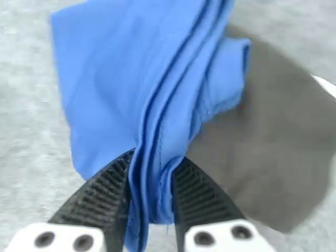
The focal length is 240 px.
Depth reading at pixel (285, 239)?
=> Roughly 29.0 cm.
What's the camera depth reading for pixel (53, 69)?
=> Depth: 22.3 cm.
Distance between pixel (302, 9) and pixel (285, 239) please
=> Best guess: 25.8 cm.
How far back from the lens is pixel (237, 23)?
=> About 22.9 cm from the camera.
How much distance separates the camera from pixel (49, 224)?
=> 7.7 cm.
How long would a straight line from pixel (237, 23) to pixel (163, 229) be?
=> approx 23.1 cm
What is the direct line distance between pixel (53, 69) and pixel (268, 58)?
=> It comes to 19.6 cm.
